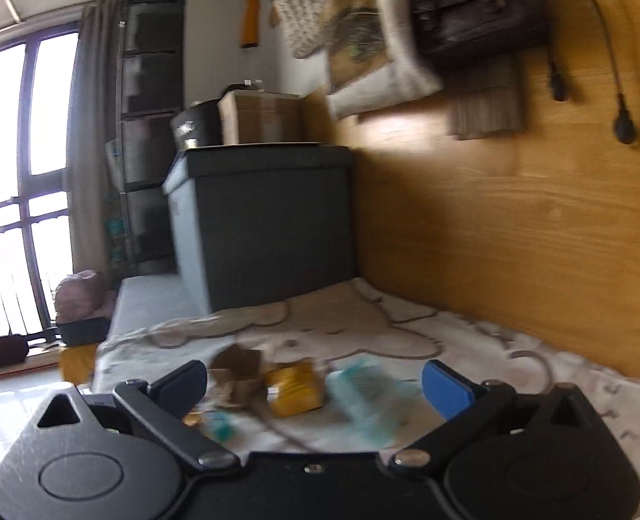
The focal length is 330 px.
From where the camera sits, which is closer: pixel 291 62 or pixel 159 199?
pixel 291 62

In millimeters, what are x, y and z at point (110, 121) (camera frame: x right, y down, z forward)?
(-1160, -793, 1475)

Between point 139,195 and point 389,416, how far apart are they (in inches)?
49.24

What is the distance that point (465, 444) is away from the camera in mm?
58

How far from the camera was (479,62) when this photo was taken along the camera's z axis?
38.3 cm

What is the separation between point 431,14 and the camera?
1.179ft

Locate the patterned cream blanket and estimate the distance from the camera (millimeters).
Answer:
(400, 328), 570 millimeters

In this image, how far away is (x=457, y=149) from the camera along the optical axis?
19.54 inches

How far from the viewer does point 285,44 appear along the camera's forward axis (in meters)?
0.988

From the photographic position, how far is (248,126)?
849 mm

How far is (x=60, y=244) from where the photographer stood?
1.550 meters

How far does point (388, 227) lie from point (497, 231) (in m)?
0.258

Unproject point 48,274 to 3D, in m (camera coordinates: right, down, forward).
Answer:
(-1.652, 0.055, 1.532)

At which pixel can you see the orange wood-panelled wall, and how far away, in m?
(512, 239), 0.438 m

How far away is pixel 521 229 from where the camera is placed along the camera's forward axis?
42.2 centimetres

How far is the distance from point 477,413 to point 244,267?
0.619 meters

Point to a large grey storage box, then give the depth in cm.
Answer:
(261, 225), 66.2 cm

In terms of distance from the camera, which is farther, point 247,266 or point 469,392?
point 247,266

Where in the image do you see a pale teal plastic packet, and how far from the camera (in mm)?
[366,402], 320 mm

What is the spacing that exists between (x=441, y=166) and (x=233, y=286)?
0.453m

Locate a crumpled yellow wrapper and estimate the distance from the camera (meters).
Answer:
(295, 387), 0.365 meters

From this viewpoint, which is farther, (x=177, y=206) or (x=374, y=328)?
(x=177, y=206)
